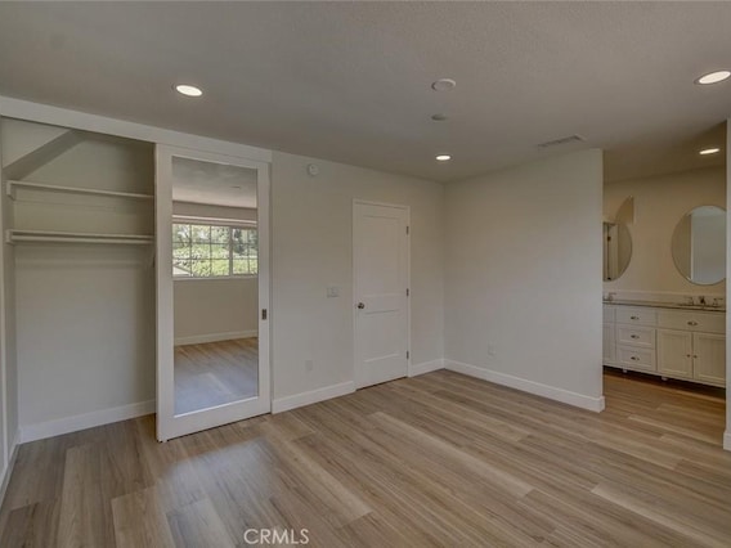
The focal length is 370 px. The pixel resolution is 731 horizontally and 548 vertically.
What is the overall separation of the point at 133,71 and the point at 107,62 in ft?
0.40

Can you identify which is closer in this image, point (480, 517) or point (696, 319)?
point (480, 517)

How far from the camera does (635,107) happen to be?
8.24 feet

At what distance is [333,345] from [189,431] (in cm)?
155

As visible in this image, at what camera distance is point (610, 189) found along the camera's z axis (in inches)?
197

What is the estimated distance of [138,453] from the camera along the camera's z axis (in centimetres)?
294

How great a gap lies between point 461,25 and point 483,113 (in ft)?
3.55

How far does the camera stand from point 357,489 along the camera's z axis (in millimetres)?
2408

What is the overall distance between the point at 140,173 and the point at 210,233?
1.02 metres

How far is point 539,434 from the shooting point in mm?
3076

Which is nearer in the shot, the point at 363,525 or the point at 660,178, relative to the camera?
the point at 363,525

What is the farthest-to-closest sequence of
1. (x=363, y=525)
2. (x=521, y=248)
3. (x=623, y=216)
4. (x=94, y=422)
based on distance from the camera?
(x=623, y=216)
(x=521, y=248)
(x=94, y=422)
(x=363, y=525)

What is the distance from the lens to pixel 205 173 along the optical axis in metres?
3.40

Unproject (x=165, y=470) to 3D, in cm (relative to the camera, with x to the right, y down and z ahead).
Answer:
(-142, 140, 270)

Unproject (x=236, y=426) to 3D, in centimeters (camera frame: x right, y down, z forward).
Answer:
(-116, 138, 340)

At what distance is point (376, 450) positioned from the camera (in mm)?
2893

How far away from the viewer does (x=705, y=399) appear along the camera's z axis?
3695mm

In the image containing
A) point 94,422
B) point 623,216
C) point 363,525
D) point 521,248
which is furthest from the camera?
point 623,216

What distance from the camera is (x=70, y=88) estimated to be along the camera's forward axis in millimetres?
2445

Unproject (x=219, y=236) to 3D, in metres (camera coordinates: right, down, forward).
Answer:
(-1.33, -0.35, 3.44)

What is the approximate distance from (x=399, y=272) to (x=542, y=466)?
2678mm

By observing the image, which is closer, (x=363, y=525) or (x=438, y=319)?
(x=363, y=525)

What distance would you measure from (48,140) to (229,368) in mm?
2272
